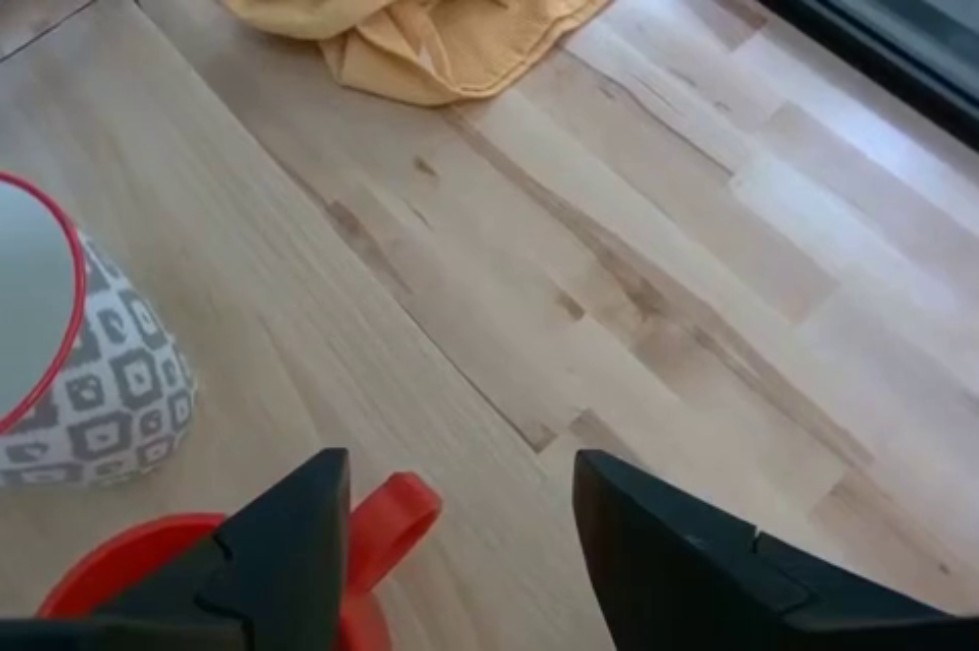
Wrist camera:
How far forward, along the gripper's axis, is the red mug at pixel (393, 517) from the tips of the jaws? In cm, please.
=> 5.4 centimeters
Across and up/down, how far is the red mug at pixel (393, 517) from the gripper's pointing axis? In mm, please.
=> left: 17 millimeters and down: 44 millimeters
